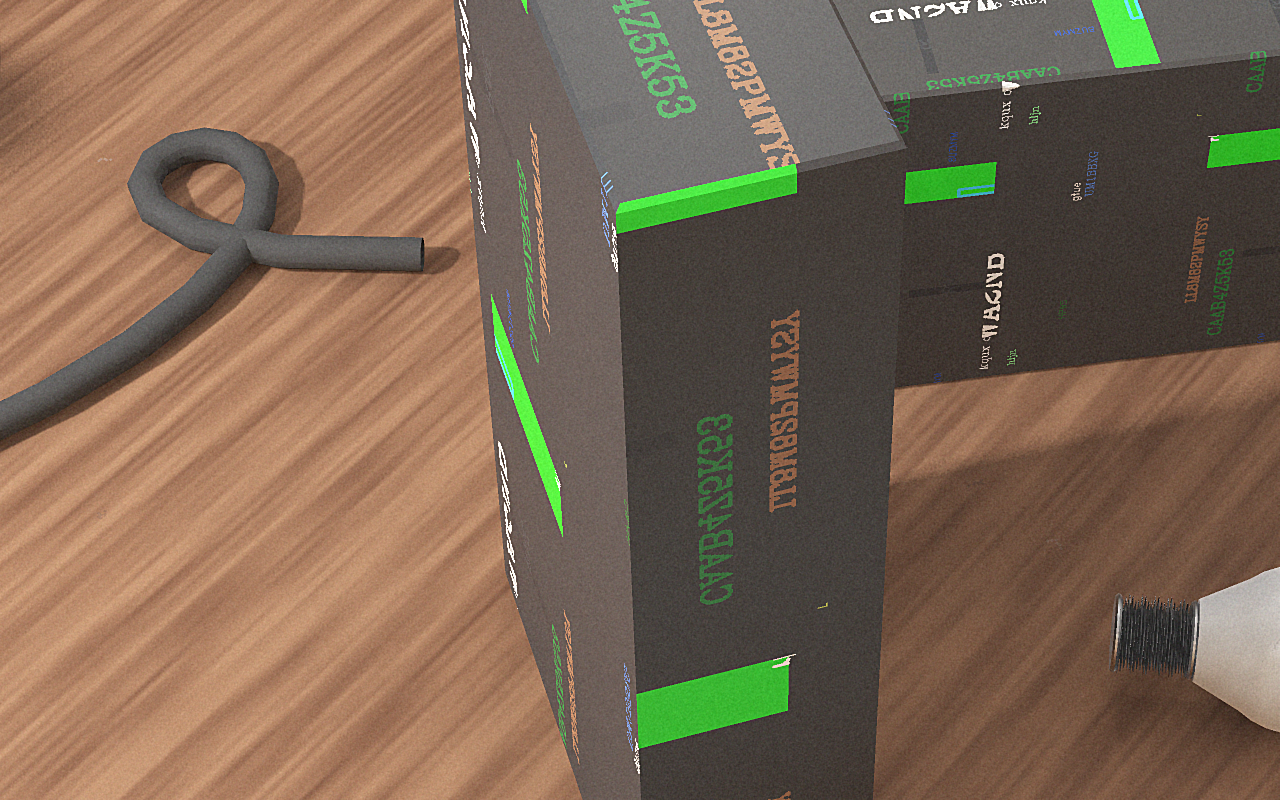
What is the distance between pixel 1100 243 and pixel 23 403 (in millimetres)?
201

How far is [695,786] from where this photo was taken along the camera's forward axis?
47.1cm

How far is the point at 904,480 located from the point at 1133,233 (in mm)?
61

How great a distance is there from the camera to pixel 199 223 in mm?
621

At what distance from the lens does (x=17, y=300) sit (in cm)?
61.8

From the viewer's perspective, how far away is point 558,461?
472mm

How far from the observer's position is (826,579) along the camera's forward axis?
443mm

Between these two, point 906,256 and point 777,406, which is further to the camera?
point 906,256

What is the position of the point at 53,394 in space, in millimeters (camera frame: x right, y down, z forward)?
(-109, -1, 594)

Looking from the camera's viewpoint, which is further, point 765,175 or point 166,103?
point 166,103

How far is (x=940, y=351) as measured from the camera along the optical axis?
1.937ft

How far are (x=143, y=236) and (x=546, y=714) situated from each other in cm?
14.3

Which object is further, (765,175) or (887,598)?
(887,598)

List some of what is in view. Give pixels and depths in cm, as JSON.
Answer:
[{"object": "bulb", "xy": [1210, 643], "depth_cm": 53.1}]

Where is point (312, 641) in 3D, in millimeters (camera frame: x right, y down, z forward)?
(-58, 43, 561)

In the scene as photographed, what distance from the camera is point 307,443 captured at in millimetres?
592

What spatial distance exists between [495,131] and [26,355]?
182mm

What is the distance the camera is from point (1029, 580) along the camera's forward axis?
0.566 meters
